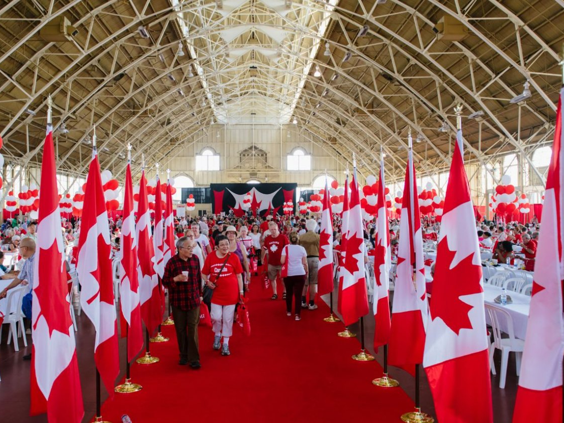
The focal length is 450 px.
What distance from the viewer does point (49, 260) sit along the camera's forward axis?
261 cm

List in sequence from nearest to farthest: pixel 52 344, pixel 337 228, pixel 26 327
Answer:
pixel 52 344, pixel 26 327, pixel 337 228

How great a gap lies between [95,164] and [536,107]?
1615 cm

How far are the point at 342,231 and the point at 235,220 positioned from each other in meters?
11.2

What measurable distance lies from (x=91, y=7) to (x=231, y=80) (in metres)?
10.2

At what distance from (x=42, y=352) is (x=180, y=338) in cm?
205

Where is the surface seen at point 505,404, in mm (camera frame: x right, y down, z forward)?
(1784, 1547, 3708)

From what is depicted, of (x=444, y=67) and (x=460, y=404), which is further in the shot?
(x=444, y=67)

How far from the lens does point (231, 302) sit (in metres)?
4.67

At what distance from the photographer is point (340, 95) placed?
1980cm

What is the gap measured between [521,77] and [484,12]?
9.24ft

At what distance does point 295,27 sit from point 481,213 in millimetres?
13207

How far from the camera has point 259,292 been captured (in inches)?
343

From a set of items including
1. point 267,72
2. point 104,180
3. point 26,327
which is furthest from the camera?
point 267,72

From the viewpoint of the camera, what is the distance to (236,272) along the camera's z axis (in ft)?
15.6

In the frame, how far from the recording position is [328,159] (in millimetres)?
32826

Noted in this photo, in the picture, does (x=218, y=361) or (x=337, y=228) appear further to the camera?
(x=337, y=228)

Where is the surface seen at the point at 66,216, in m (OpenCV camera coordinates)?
(-10.45, 0.22, 21.17)

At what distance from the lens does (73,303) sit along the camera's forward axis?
726 centimetres

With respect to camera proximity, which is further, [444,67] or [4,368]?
[444,67]

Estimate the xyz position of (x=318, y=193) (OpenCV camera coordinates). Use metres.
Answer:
(1.84, -0.90, 23.12)

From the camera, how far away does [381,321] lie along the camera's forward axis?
422 cm

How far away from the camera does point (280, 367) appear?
14.8ft
